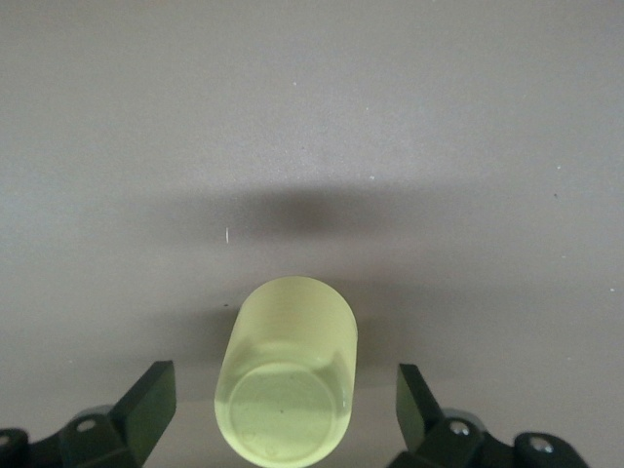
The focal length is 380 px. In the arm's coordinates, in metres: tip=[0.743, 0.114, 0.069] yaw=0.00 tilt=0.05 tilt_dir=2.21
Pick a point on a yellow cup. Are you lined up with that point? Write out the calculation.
Yellow cup: at (286, 380)
Going straight down, the gripper lands at: (289, 372)
Offset right in the image ≈ 0.000 m
Offset up in the image ≈ 0.004 m
Image right, in the arm's axes = (cos(yaw), sin(yaw)) = (cos(0.00), sin(0.00)) = (1.000, 0.000)
Image up, in the arm's axes = (-sin(yaw), cos(yaw)) = (0.000, 1.000)
Move = offset right × image right + offset up × image up = 0.000 × (1.000, 0.000) + 0.004 × (0.000, 1.000) = (0.000, 0.004) m
Goal = tip + move = (0.743, 0.114) + (0.000, 0.004) = (0.743, 0.118) m
Distance to move = √(0.000² + 0.004²) = 0.004 m
Lined up (within 0.02 m)? 0.004 < 0.02, so yes
